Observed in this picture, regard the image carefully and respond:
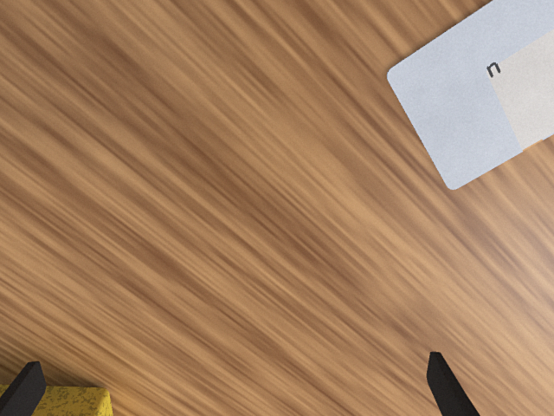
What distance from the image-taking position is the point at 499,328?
19.3 cm

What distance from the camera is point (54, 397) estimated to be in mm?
200

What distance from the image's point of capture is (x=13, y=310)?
190 mm

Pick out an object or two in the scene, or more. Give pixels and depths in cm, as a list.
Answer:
- card (481, 88): 14.9 cm

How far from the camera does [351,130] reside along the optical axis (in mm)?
156

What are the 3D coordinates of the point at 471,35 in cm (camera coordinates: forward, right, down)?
(14.2, 6.5, -5.8)

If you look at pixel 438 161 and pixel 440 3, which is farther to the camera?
pixel 438 161

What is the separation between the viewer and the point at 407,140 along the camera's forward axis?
157mm

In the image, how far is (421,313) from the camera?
0.621ft

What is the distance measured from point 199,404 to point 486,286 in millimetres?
148

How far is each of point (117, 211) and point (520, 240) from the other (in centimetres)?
16.5

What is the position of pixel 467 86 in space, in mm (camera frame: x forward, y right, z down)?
(149, 67, -43)

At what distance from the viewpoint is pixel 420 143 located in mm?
158

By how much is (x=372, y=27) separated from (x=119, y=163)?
104 millimetres

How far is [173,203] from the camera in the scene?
16.8 cm

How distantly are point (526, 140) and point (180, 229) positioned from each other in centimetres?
13.7

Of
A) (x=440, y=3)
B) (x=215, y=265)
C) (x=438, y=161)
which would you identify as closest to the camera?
(x=440, y=3)
